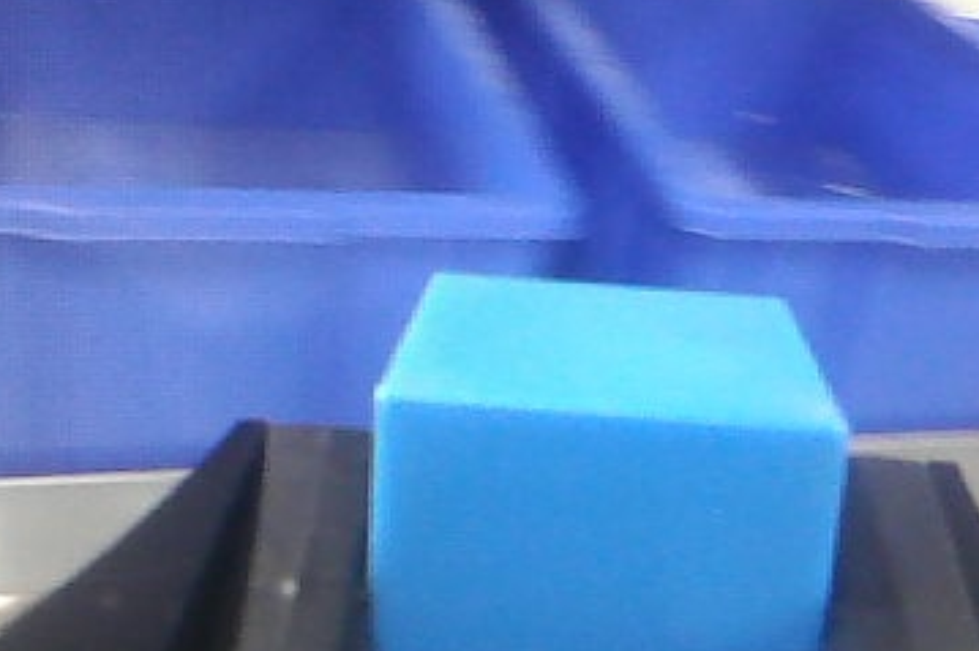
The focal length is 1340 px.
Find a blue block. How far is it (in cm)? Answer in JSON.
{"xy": [604, 540], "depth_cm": 10.1}
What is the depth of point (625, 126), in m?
0.759
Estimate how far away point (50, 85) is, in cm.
93.5
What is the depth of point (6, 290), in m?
0.591
